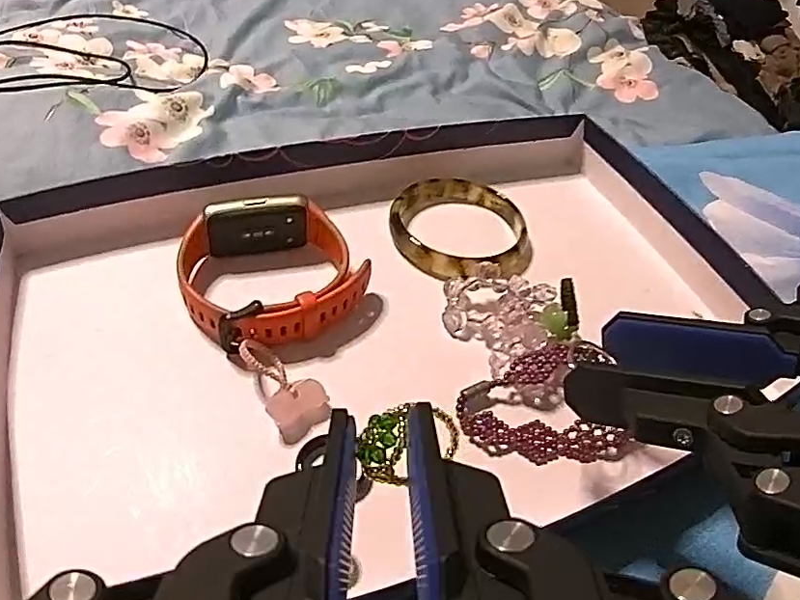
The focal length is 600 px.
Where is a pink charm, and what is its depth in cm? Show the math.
Location: (296, 406)
Endpoints: (274, 422), (326, 393)
Size in the image = sqrt((326 - 274)^2 + (422 - 393)^2) = 60 px
Physical size ≈ 1.9 cm
Depth = focal length * physical size / size in the image = 600 * 1.9 / 60 = 19.0 cm
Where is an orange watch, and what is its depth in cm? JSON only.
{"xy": [275, 224], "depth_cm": 23.5}
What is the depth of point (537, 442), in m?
0.187
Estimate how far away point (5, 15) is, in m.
0.630
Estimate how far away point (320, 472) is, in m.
0.098
